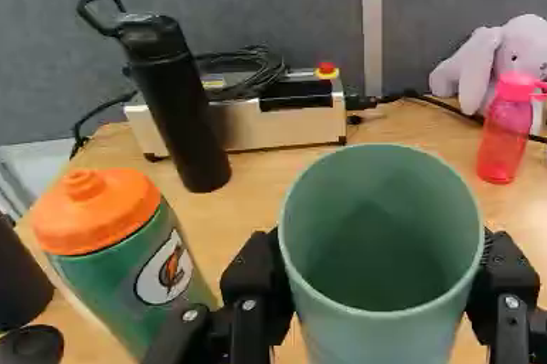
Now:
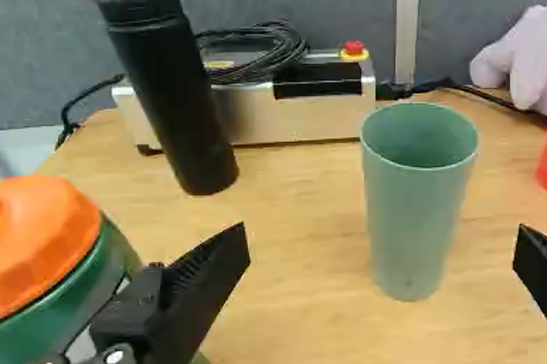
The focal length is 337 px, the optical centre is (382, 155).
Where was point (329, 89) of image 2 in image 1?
[306, 104]
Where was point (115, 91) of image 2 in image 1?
[126, 109]
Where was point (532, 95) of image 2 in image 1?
[474, 103]
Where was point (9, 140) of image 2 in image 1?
[17, 153]
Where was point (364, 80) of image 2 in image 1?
[335, 95]
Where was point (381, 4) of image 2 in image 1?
[350, 28]
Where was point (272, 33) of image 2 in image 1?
[256, 55]
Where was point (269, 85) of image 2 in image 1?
[256, 101]
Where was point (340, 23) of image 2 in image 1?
[315, 45]
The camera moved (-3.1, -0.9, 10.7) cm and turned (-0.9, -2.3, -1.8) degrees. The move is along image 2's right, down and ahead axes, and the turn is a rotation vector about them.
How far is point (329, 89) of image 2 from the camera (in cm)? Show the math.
In image 1: (306, 104)
Lens distortion: small
Corrected for the turn = (306, 104) rotated by (0.9, 2.3, 1.8) degrees = (322, 97)
Parallax in y = 97 - 89 = 8 px, too small to triangulate
Depth ≈ 48.7 cm
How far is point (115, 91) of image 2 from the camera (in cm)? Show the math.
In image 1: (126, 109)
Lens distortion: small
Corrected for the turn = (126, 109) rotated by (0.9, 2.3, 1.8) degrees = (148, 97)
Parallax in x = 148 - 115 = 33 px
Pixels from centre = 148 - 382 = -234 px
Depth = (focal length × move right - pixels from centre × move ahead) / parallax = (337 × (-3.1) - (-234) × 10.7) / 33 = (-1044.7 - (-2503.8)) / 33 = 1459.1 / 33 = 44.2 cm
